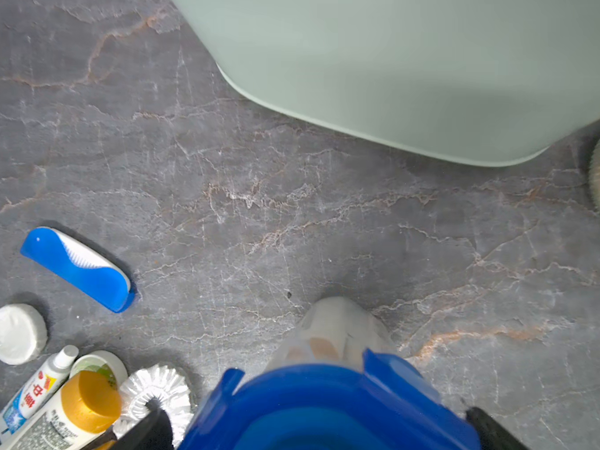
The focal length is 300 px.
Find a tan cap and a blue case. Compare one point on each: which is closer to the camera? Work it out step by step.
Tan cap: pixel (91, 401), depth ≈ 20.6 cm
Blue case: pixel (50, 248), depth ≈ 23.5 cm
Depths: 20.6 < 23.5
Closer to the camera: tan cap
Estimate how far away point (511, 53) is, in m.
0.094
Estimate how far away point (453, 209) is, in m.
0.205
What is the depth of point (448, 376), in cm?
21.0
